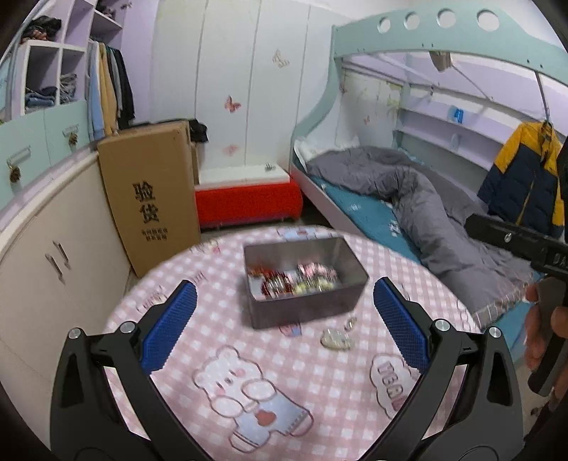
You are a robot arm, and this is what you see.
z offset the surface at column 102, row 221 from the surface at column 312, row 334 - 51.2 cm.
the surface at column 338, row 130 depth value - 177.4 cm.
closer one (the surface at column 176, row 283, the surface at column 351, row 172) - The surface at column 176, row 283.
